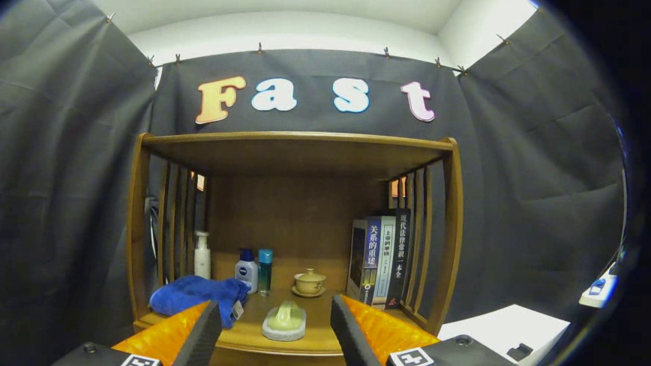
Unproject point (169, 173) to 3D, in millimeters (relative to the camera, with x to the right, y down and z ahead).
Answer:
(-340, -31, 465)

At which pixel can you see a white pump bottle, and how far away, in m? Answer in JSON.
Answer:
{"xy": [202, 256], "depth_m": 0.565}

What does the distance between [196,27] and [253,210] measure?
6.757 ft

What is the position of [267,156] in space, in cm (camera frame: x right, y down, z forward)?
(-11.6, -6.3, 48.7)

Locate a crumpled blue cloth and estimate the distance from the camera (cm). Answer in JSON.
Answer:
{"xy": [194, 293], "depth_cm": 39.6}

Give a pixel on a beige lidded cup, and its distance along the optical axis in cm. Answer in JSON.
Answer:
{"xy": [309, 281], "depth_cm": 58.7}

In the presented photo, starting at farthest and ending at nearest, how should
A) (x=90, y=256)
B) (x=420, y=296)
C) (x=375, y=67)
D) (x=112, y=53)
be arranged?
(x=375, y=67)
(x=112, y=53)
(x=90, y=256)
(x=420, y=296)

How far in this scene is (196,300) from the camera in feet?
1.199

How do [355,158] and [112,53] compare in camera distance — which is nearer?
[355,158]

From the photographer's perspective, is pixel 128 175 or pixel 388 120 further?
pixel 388 120

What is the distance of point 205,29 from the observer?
1507 mm

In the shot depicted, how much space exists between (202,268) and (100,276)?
0.679 m

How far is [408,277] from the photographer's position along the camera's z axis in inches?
20.06

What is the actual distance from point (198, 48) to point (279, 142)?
1.754 metres

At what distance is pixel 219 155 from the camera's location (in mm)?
467

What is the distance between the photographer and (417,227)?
521mm

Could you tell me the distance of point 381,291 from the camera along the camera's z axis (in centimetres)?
51.1

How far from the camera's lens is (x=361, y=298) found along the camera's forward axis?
1.670ft

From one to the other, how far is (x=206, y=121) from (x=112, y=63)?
0.730 meters

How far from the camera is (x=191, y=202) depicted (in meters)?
0.577
